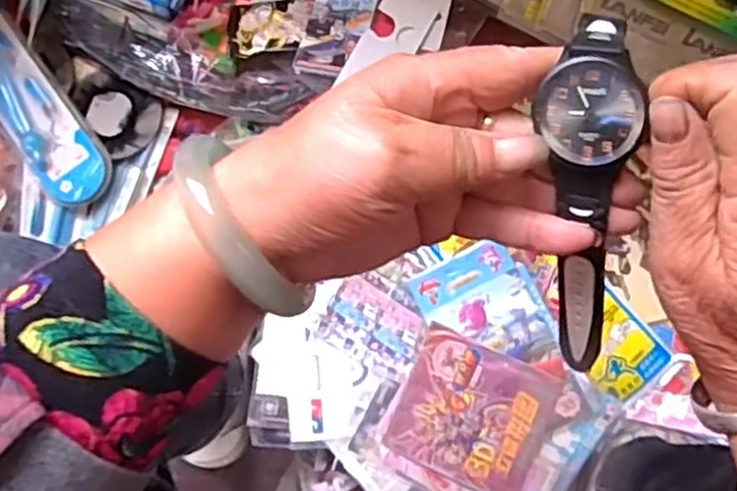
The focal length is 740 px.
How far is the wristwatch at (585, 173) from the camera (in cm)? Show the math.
Edge pixels: (588, 15), (588, 373)
Actual size ≈ 13.6 cm
Apparent size = 373 − 15 = 358 px
Depth = focal length × actual size ÷ apparent size = 740 × 13.6 ÷ 358 = 28.1 cm
